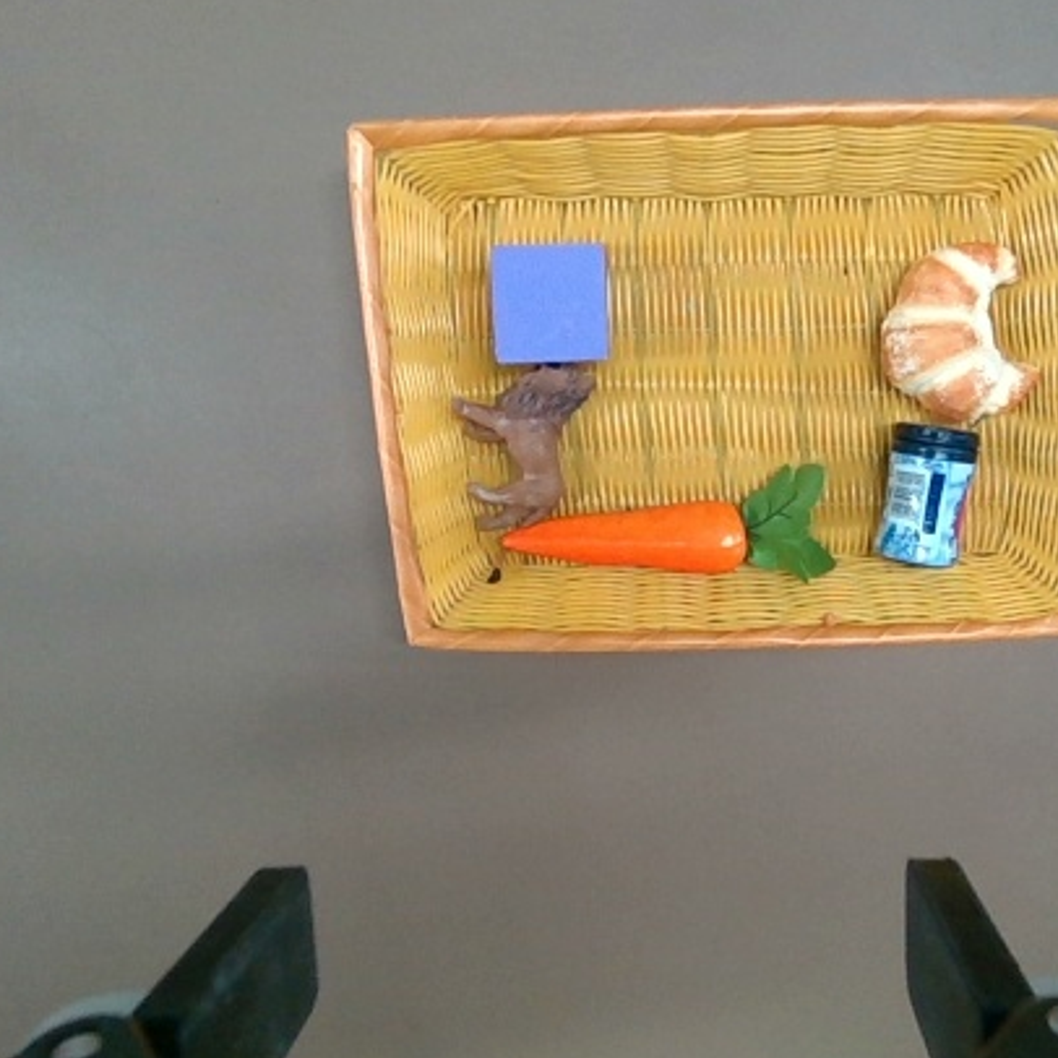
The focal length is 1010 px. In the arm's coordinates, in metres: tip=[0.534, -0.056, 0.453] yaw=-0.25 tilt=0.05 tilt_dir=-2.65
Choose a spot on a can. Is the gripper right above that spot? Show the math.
Can: pixel (931, 459)
Where the gripper would land: (684, 496)
Error right in the image ≈ 0.140 m
Error up in the image ≈ 0.024 m
Image right, in the arm's axes = (cos(yaw), sin(yaw)) = (cos(-0.25), sin(-0.25)) = (0.969, -0.247)
Image up, in the arm's axes = (-sin(yaw), cos(yaw)) = (0.247, 0.969)
Move = error right · image right + error up · image up = 0.140 · (0.969, -0.247) + 0.024 · (0.247, 0.969) = (0.142, -0.011) m
New position = tip + move = (0.534, -0.056) + (0.142, -0.011) = (0.676, -0.067) m
Distance to move = √(0.142² + (-0.011)²) = 0.142 m
Lined up (within 0.02 m)? 0.142 ≥ 0.02, so no
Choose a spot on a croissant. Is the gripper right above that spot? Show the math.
Croissant: pixel (944, 360)
Where the gripper would land: (684, 496)
Error right in the image ≈ 0.146 m
Error up in the image ≈ 0.080 m
Image right, in the arm's axes = (cos(yaw), sin(yaw)) = (cos(-0.25), sin(-0.25)) = (0.969, -0.247)
Image up, in the arm's axes = (-sin(yaw), cos(yaw)) = (0.247, 0.969)
Move = error right · image right + error up · image up = 0.146 · (0.969, -0.247) + 0.080 · (0.247, 0.969) = (0.161, 0.041) m
New position = tip + move = (0.534, -0.056) + (0.161, 0.041) = (0.695, -0.015) m
Distance to move = √(0.161² + 0.041²) = 0.166 m
Lined up (within 0.02 m)? 0.166 ≥ 0.02, so no
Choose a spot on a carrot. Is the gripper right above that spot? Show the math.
Carrot: pixel (702, 538)
Where the gripper would land: (684, 496)
Error right in the image ≈ 0.011 m
Error up in the image ≈ -0.021 m
Image right, in the arm's axes = (cos(yaw), sin(yaw)) = (cos(-0.25), sin(-0.25)) = (0.969, -0.247)
Image up, in the arm's axes = (-sin(yaw), cos(yaw)) = (0.247, 0.969)
Move = error right · image right + error up · image up = 0.011 · (0.969, -0.247) + (-0.021) · (0.247, 0.969) = (0.005, -0.023) m
New position = tip + move = (0.534, -0.056) + (0.005, -0.023) = (0.539, -0.079) m
Distance to move = √(0.005² + (-0.023)²) = 0.024 m
Lined up (within 0.02 m)? 0.024 ≥ 0.02, so no
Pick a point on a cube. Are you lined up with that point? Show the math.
Cube: pixel (545, 285)
Where the gripper would land: (684, 496)
Error right in the image ≈ -0.070 m
Error up in the image ≈ 0.121 m
Image right, in the arm's axes = (cos(yaw), sin(yaw)) = (cos(-0.25), sin(-0.25)) = (0.969, -0.247)
Image up, in the arm's axes = (-sin(yaw), cos(yaw)) = (0.247, 0.969)
Move = error right · image right + error up · image up = -0.070 · (0.969, -0.247) + 0.121 · (0.247, 0.969) = (-0.038, 0.135) m
New position = tip + move = (0.534, -0.056) + (-0.038, 0.135) = (0.496, 0.079) m
Distance to move = √((-0.038)² + 0.135²) = 0.140 m
Lined up (within 0.02 m)? 0.140 ≥ 0.02, so no
